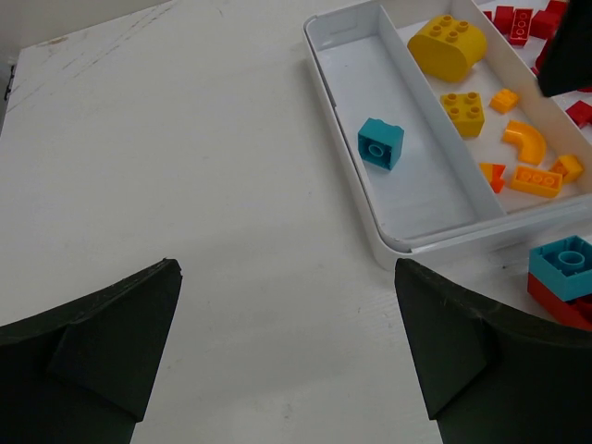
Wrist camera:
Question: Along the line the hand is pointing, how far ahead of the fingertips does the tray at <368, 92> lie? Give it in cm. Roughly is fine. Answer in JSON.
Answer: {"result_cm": 24}

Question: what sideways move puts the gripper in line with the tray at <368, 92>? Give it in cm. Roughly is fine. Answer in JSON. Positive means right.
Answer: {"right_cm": 7}

